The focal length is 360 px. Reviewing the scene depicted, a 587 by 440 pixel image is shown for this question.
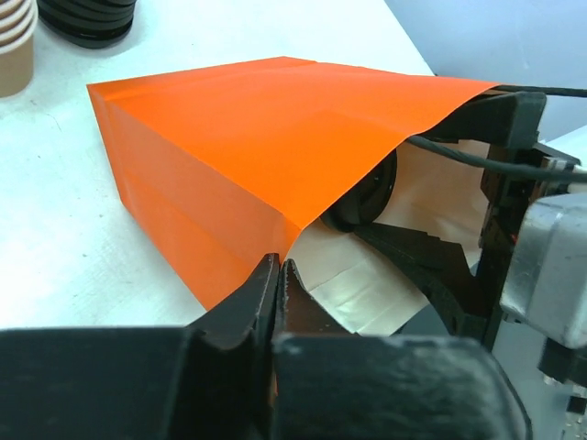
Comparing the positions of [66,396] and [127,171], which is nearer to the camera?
[66,396]

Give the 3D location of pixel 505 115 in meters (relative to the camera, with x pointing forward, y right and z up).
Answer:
(0.166, 0.100, 0.050)

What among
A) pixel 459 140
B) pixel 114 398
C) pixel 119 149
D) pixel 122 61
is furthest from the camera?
pixel 122 61

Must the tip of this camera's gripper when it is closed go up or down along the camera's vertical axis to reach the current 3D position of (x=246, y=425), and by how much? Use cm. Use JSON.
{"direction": "down", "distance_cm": 2.1}

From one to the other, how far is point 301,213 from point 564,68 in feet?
2.251

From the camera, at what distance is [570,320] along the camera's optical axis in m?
0.101

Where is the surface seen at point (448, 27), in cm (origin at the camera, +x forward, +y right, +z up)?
(64.4, 28.4, 35.5)

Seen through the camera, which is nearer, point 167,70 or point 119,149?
point 119,149

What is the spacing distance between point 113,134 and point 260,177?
0.578 feet

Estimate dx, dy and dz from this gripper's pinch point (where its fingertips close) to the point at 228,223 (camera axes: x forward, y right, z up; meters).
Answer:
(0.013, -0.023, 0.018)

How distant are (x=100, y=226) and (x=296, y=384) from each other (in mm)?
357

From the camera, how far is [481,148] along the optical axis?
7.75 inches

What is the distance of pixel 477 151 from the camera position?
0.658ft

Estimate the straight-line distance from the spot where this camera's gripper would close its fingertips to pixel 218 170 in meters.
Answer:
0.049

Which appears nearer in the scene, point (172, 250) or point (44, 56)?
point (172, 250)

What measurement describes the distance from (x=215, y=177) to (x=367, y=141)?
0.067 meters

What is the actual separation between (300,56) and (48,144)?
0.335 m

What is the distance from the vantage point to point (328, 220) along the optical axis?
0.268 m

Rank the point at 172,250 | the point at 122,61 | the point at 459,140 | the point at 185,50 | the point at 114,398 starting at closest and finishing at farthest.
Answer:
the point at 114,398 < the point at 459,140 < the point at 172,250 < the point at 122,61 < the point at 185,50

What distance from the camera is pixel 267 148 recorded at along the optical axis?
0.165 metres

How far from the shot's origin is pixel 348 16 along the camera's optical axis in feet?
1.877

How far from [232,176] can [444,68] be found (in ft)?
2.276

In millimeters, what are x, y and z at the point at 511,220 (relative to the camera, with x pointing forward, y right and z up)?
(181, 112, 2)

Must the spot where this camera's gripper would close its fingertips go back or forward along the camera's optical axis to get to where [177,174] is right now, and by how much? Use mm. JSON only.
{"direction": "forward", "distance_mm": 42}

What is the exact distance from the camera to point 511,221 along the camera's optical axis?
181mm

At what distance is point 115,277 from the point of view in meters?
0.334

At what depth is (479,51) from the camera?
64.1cm
